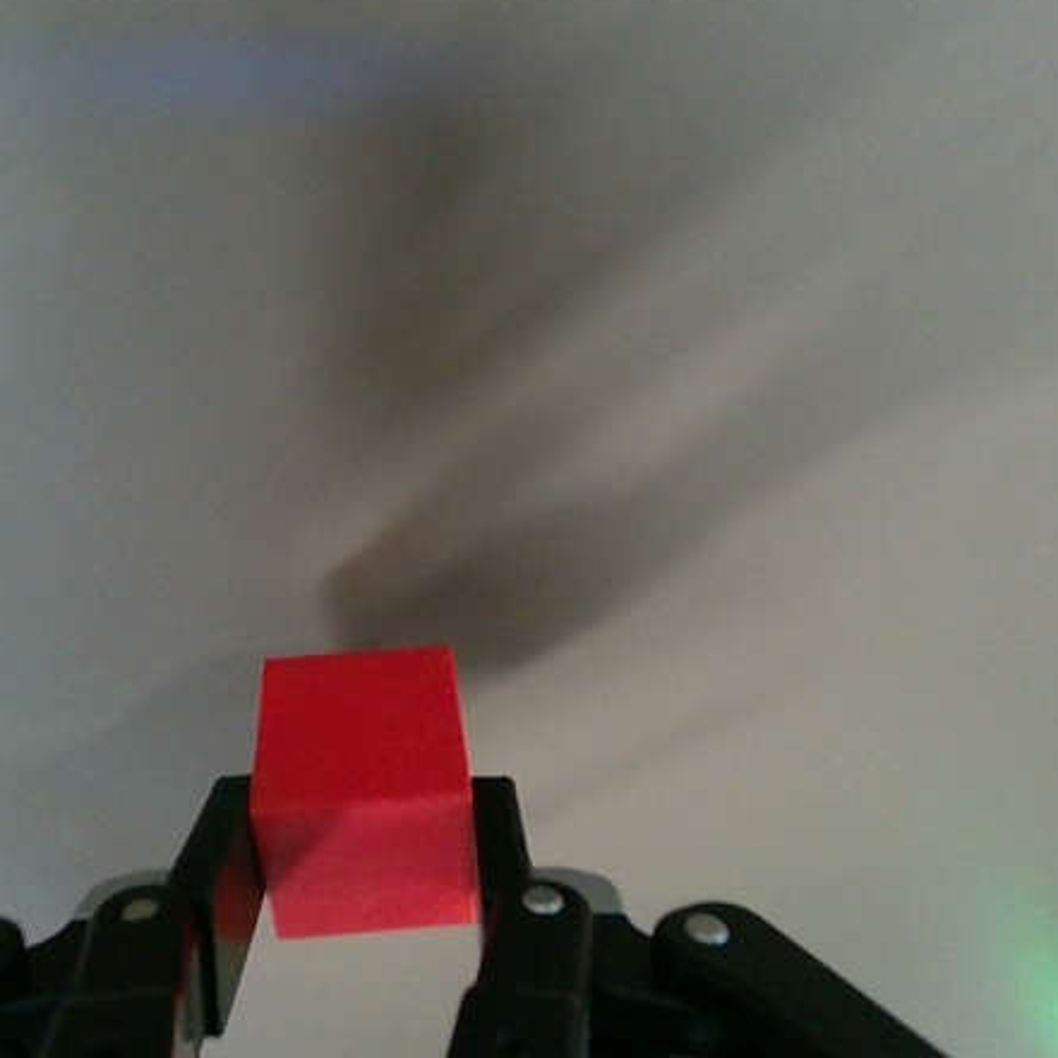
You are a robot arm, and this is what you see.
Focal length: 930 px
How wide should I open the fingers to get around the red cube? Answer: Approximately 1.3 inches.
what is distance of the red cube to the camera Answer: Approximately 5.6 inches.
